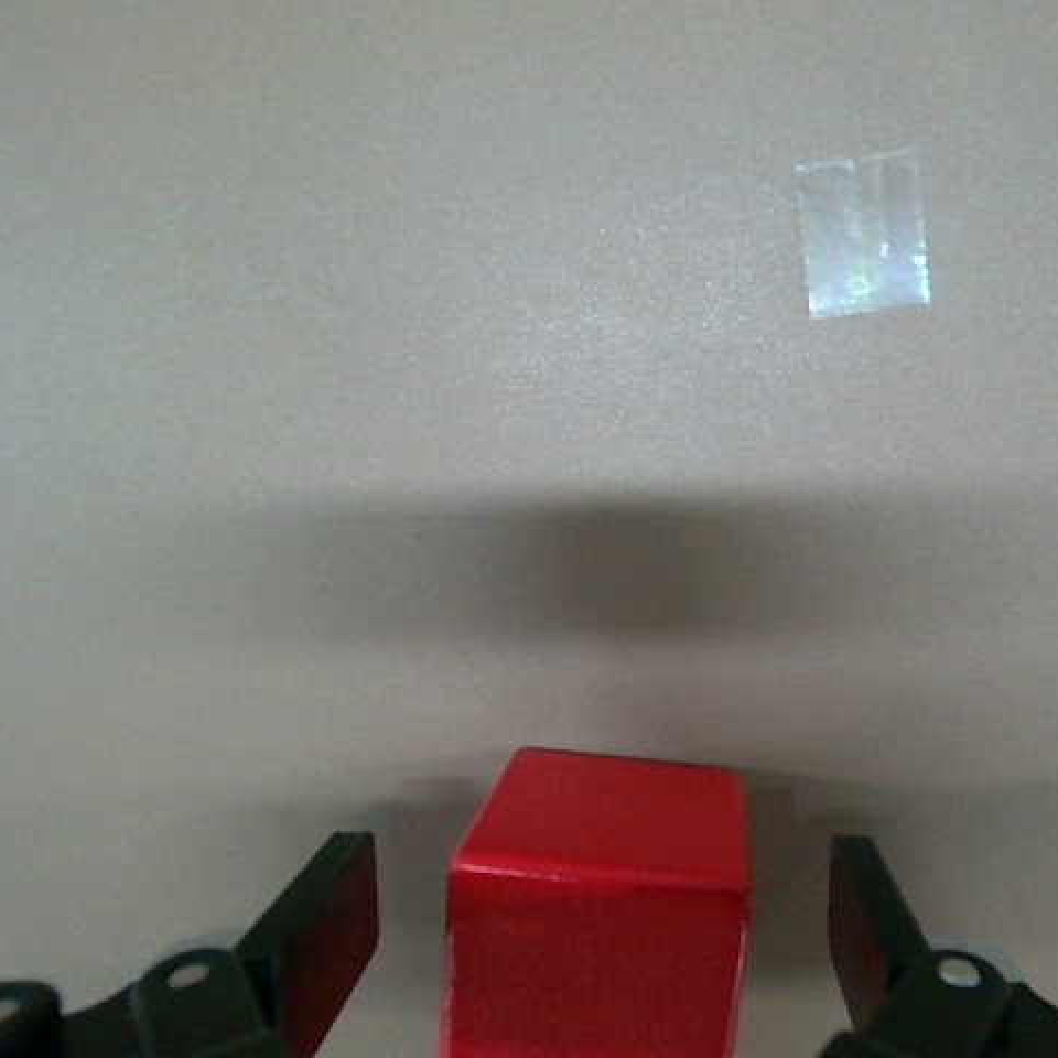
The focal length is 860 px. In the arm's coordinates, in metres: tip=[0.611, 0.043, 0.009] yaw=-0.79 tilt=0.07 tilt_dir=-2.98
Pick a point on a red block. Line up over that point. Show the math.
Red block: at (600, 904)
Where the gripper would land: (603, 861)
Gap right in the image ≈ 0.003 m
Gap up in the image ≈ 0.008 m, ignoring height (the point only appears below the landing spot because of the viewpoint)
Image right, in the arm's axes = (cos(yaw), sin(yaw)) = (cos(-0.79), sin(-0.79)) = (0.704, -0.710)
Image up, in the arm's axes = (-sin(yaw), cos(yaw)) = (0.710, 0.704)
Move = gap right × image right + gap up × image up = 0.003 × (0.704, -0.710) + 0.008 × (0.710, 0.704) = (0.008, 0.004) m
Goal = tip + move = (0.611, 0.043) + (0.008, 0.004) = (0.619, 0.047) m
Distance to move = √(0.008² + 0.004²) = 0.009 m
Lined up to begin with (within 0.02 m)? 0.009 < 0.02, so yes
